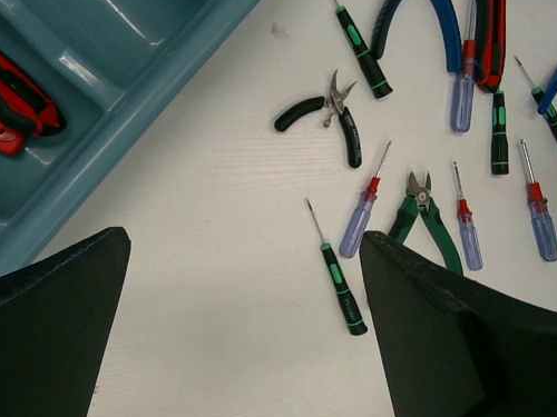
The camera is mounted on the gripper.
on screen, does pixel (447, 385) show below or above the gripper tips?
Below
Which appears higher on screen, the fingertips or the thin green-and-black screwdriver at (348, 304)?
The fingertips
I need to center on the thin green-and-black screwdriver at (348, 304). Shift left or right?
Right
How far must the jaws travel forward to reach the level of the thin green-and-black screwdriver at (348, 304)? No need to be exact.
10 cm
